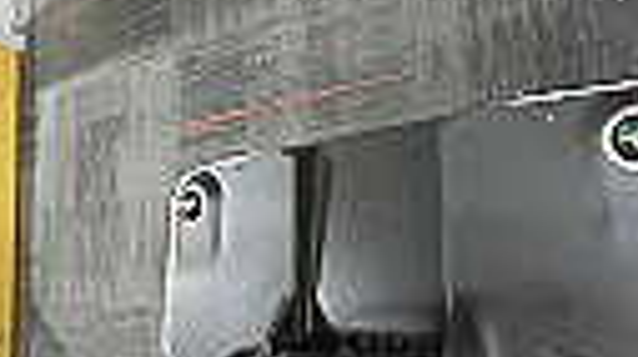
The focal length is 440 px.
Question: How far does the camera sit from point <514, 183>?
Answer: Close to 40.9cm.

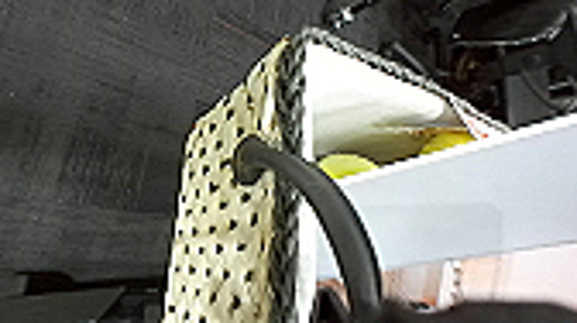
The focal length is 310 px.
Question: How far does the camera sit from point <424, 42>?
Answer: Close to 158.9cm.

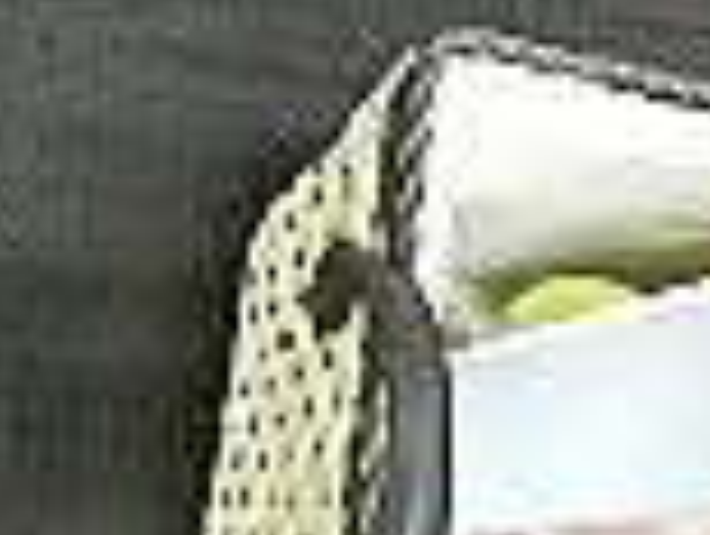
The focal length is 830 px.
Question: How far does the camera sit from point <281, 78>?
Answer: Close to 42.5cm.

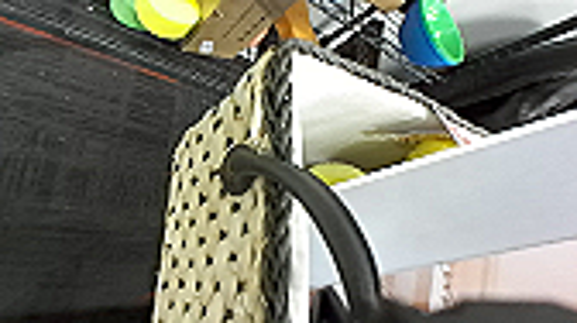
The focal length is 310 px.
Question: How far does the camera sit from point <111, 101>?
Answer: Close to 77.5cm.

